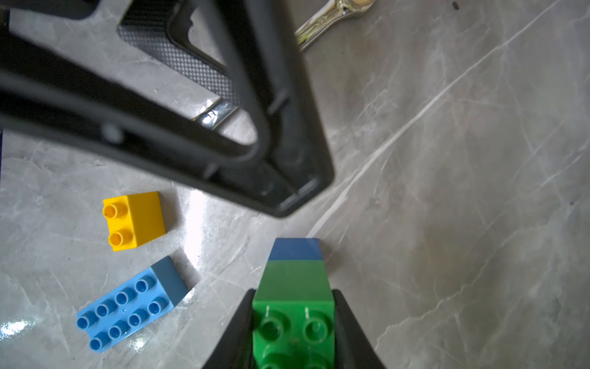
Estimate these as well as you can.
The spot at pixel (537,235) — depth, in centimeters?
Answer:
Roughly 15.1 cm
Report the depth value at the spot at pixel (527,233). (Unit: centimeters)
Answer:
Roughly 15.1 cm
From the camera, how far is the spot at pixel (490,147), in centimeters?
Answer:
Roughly 14.9 cm
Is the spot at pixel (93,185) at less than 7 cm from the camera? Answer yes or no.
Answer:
No
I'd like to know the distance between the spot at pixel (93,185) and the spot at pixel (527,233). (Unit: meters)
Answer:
Roughly 0.325 m
